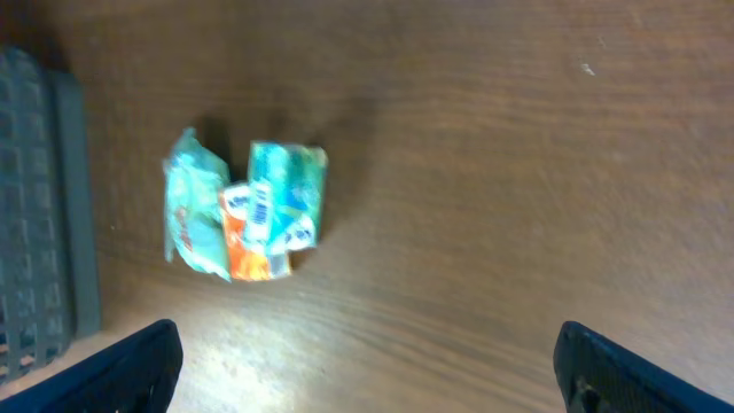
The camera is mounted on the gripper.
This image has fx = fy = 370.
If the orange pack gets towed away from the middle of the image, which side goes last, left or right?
right
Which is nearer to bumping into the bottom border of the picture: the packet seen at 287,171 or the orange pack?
the orange pack
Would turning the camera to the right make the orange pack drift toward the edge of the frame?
yes
